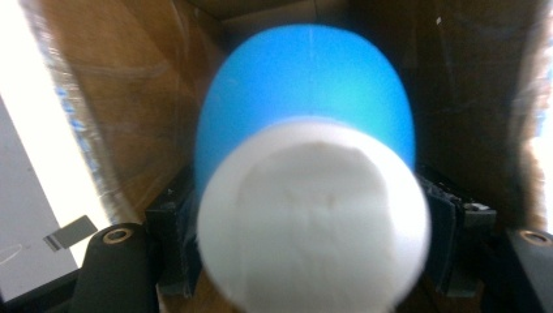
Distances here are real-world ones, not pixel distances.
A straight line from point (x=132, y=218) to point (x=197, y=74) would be 8.3 cm long.
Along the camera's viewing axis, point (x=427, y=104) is 10.0 cm out.
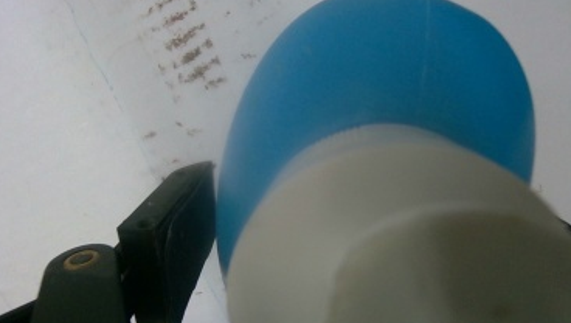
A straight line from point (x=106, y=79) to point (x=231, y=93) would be 8.6 cm long.
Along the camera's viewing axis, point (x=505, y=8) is 18.3 cm out.
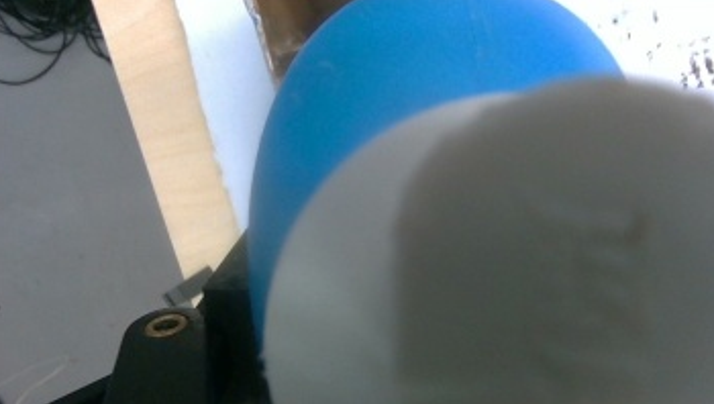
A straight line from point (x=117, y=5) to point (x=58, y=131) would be 79.0 cm long.
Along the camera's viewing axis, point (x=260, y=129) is 41.0 cm out.
